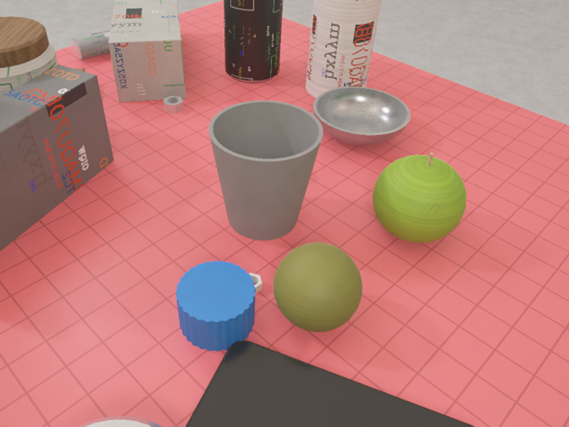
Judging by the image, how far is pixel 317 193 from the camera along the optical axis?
44.5 centimetres

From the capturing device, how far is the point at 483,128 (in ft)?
1.781

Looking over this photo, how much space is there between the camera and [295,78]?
610 mm

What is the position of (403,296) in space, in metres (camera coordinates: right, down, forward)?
(0.084, 0.059, 0.362)

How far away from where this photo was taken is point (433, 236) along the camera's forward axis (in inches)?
14.89

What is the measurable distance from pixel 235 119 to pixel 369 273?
0.505ft

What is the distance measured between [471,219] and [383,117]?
6.19 inches

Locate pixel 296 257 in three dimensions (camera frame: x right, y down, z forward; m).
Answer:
(0.007, 0.027, 0.312)

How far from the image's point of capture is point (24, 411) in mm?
280

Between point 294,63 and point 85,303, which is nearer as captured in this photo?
point 85,303

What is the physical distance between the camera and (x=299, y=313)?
0.305 meters

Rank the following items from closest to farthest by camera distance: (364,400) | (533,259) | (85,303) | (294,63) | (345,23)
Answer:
(364,400) → (85,303) → (533,259) → (345,23) → (294,63)

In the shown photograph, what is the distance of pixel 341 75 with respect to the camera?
548 mm

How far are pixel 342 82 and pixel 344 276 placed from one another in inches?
12.14

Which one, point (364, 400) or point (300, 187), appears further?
point (300, 187)

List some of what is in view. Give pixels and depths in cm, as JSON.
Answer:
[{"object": "box", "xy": [146, 50], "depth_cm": 51.5}, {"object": "cap", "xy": [216, 305], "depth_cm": 30.8}, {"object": "nut", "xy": [174, 104], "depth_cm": 52.8}]

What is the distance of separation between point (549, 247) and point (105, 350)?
339 mm

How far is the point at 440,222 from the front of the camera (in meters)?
0.368
